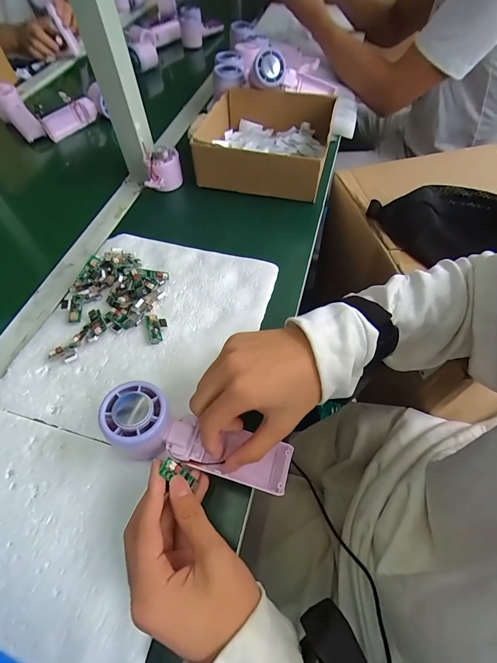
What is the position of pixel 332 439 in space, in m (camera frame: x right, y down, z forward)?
(0.119, 0.152, 0.479)

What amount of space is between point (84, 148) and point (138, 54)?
10.87 inches

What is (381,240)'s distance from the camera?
48.3cm

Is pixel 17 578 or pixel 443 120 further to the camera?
pixel 443 120

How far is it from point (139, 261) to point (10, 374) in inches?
7.85

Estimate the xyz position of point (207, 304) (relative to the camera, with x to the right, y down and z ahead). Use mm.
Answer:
(-50, -33, 415)

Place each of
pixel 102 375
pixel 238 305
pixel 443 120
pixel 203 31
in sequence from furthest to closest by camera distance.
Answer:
pixel 203 31, pixel 443 120, pixel 238 305, pixel 102 375

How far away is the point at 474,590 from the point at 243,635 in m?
0.154

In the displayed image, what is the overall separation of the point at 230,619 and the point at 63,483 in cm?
18.5

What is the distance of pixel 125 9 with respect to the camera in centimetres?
103.5

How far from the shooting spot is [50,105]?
93.6 cm

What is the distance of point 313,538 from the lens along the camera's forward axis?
39.9 cm

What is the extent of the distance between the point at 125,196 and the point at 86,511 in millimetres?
460

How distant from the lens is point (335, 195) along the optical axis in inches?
22.97

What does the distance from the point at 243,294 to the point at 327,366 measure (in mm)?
181

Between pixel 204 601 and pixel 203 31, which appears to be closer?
pixel 204 601

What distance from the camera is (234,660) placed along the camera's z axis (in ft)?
0.656

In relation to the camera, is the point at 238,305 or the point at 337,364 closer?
the point at 337,364

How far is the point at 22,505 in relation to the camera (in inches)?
11.60

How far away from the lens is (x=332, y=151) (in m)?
0.637

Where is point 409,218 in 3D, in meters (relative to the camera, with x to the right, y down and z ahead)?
(0.224, -0.157, 0.473)

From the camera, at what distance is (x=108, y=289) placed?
0.431 m

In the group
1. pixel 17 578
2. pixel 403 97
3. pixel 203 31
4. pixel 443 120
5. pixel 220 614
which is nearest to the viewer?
pixel 220 614
